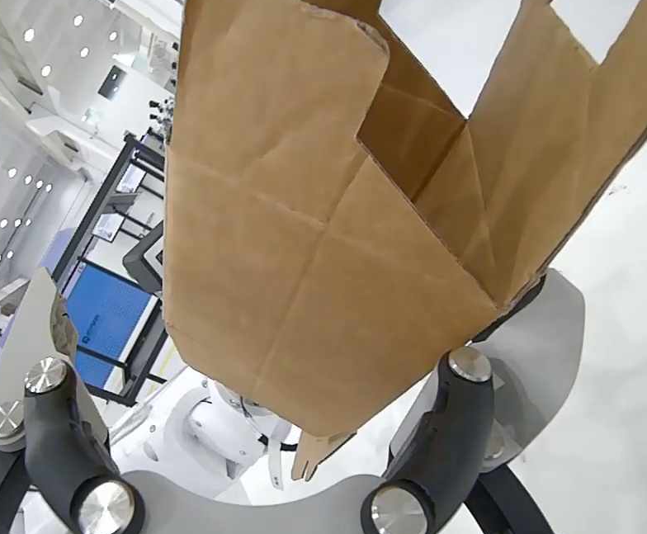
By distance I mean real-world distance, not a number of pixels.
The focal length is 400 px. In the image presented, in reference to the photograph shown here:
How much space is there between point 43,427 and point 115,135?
6.210 meters

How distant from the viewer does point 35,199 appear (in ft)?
17.350

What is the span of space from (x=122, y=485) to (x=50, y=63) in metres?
6.585

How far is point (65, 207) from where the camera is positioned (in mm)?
5384

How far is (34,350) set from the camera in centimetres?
8.8

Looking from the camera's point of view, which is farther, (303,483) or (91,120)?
(91,120)

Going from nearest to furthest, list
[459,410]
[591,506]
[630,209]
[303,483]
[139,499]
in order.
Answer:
[139,499]
[459,410]
[591,506]
[630,209]
[303,483]

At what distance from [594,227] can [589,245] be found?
1.6cm

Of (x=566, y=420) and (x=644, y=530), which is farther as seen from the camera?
(x=566, y=420)

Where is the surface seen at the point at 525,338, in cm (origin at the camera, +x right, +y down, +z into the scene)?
(4.4, 1.7, 9.5)

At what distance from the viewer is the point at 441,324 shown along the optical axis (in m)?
0.095

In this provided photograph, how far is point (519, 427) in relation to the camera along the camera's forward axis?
0.301 ft

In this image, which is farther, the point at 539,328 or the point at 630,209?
the point at 630,209

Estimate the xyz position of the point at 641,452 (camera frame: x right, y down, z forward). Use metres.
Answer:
(0.193, 0.114, 0.258)

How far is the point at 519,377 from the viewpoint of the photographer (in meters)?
0.093

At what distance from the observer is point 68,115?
16.503 feet

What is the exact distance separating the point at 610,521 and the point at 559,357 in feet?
0.793

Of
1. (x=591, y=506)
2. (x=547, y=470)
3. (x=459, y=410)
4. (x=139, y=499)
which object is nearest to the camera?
(x=139, y=499)

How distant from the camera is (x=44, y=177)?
17.514 feet

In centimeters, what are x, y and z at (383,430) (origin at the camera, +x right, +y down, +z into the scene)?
(5.7, 17.1, 42.7)

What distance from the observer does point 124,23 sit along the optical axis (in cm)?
495.9

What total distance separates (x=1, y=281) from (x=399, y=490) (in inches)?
270.04

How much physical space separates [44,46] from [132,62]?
1108mm
